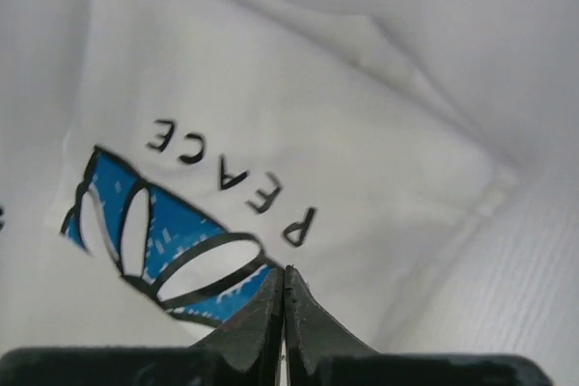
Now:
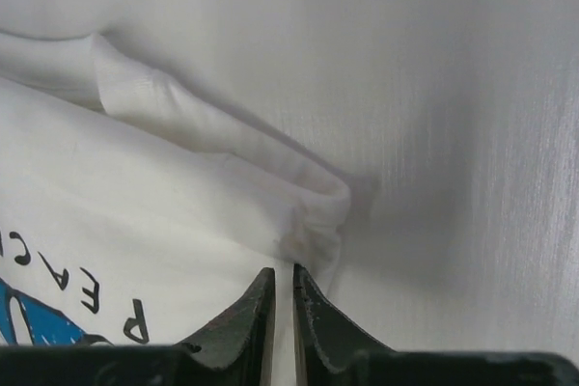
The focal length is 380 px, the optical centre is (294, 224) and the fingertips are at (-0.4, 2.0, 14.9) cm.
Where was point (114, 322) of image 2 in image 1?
[276, 223]
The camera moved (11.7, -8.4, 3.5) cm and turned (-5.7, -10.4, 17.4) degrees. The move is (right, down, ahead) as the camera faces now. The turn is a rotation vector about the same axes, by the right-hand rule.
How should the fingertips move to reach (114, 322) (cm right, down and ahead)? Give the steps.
In image 1: (276, 223)
Lens distortion: small
With the camera's turn undone = (276, 223) rotated by (5.7, 10.4, -17.4) degrees = (339, 180)
Shift in x = 339 - 114 = 225 px
Pixels from centre = 339 - 294 = 45 px
Depth = (focal length × move right - pixels from centre × move ahead) / shift = (380 × 11.7 - 45 × 3.5) / 225 = (4446 - 157.5) / 225 = 4288.5 / 225 = 19.1 cm
Right of the camera ≈ -9.2 cm
Down from the camera ≈ 5.0 cm
Offset = (right, down, depth) - fingertips = (-9.2, 5.0, 19.1) - (-0.4, 2.0, 14.9) = (-8.8, 3.0, 4.2) cm
Between the fingers? no
